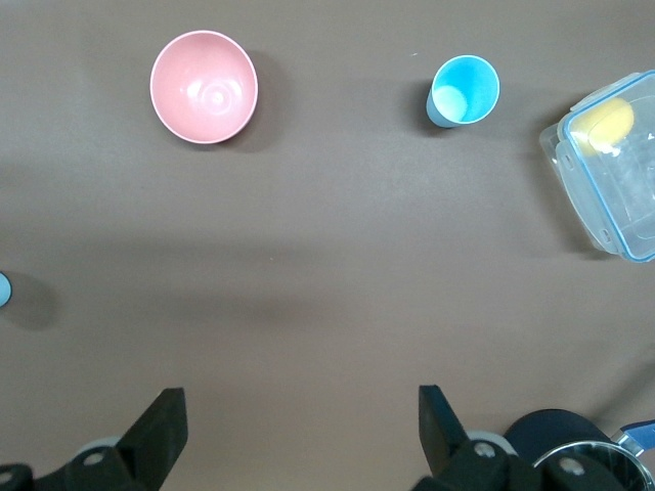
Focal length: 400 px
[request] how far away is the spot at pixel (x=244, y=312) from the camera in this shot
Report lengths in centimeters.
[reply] 57.4 centimeters.
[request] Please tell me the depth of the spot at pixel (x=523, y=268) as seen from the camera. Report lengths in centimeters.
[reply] 55.2 centimeters.
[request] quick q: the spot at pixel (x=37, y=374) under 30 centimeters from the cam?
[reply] Nope.
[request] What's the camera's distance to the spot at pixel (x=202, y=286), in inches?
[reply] 22.5 inches.
